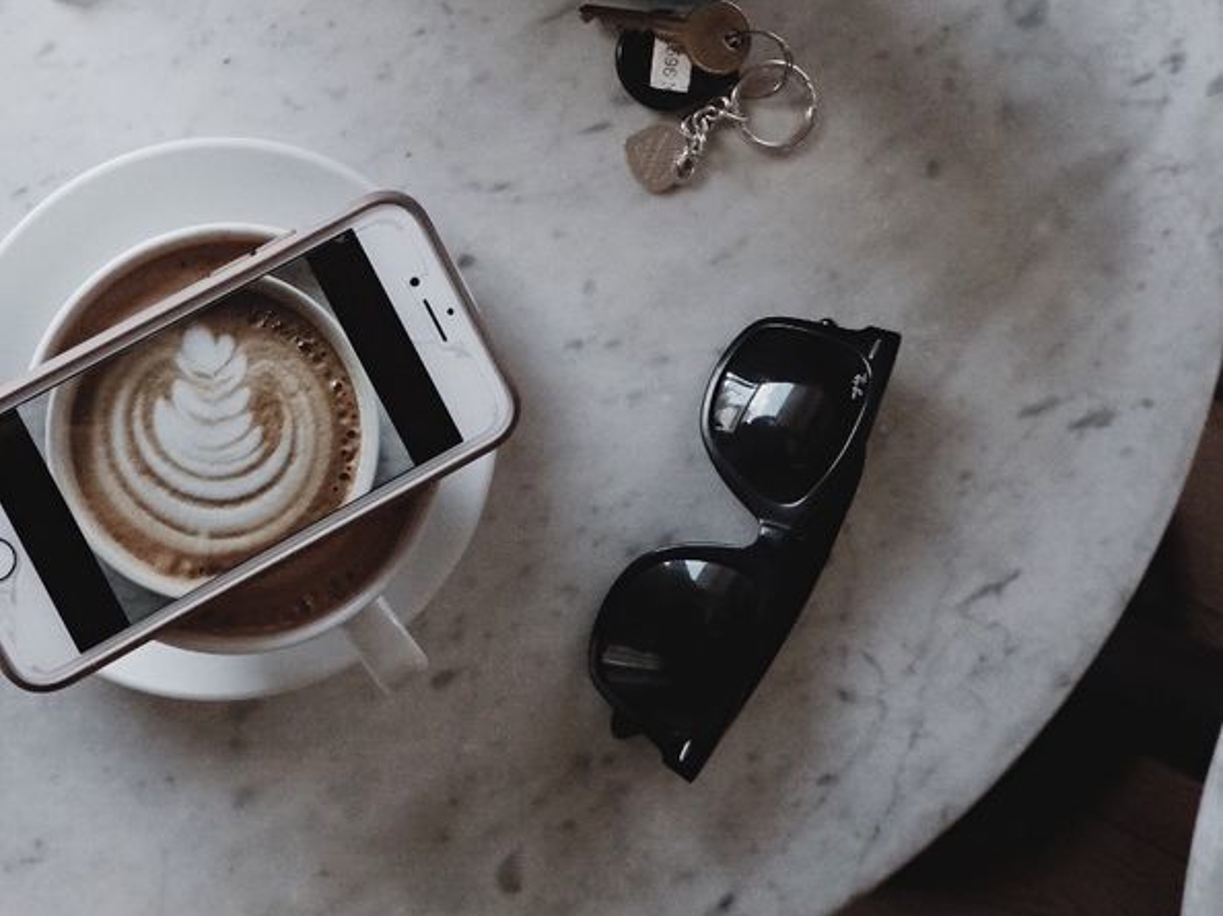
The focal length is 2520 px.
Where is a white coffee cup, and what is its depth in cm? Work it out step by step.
Position in the image: (367, 589)
Edge pixels: (120, 252), (383, 684)
Span in pixels = sqrt((383 - 120)^2 + (684 - 252)^2) = 506 px
True span: about 12.5 cm
Distance = focal length * true span / span in pixels = 2520 * 12.5 / 506 = 62.3 cm
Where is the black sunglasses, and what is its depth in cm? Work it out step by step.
Position in the image: (771, 579)
Edge pixels: (649, 737), (839, 326)
Span in pixels = sqrt((839 - 649)^2 + (737 - 326)^2) = 453 px
True span: about 11.7 cm
Distance = focal length * true span / span in pixels = 2520 * 11.7 / 453 = 65.1 cm
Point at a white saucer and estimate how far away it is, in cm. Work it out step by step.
Position in the image: (85, 252)
Edge pixels: (91, 173), (344, 667)
Span in pixels = sqrt((344 - 91)^2 + (667 - 173)^2) = 555 px
True span: about 14.5 cm
Distance = focal length * true span / span in pixels = 2520 * 14.5 / 555 = 65.8 cm
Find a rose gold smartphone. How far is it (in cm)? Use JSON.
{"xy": [213, 441], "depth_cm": 60.4}
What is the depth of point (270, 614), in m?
0.625
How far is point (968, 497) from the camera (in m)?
0.673
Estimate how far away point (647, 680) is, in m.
0.647
